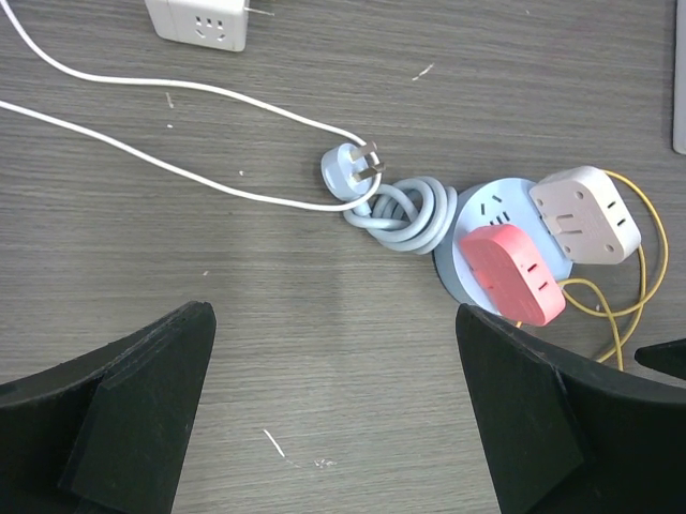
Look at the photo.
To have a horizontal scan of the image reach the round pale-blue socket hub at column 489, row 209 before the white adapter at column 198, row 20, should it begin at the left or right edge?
Right.
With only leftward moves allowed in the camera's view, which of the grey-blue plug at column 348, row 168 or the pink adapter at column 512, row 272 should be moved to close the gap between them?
The pink adapter.
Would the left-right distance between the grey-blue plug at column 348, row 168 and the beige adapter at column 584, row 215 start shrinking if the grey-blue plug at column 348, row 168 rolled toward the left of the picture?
No.
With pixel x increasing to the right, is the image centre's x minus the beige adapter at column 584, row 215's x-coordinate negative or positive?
Negative.
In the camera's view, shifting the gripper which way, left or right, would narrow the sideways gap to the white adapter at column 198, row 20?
Left.
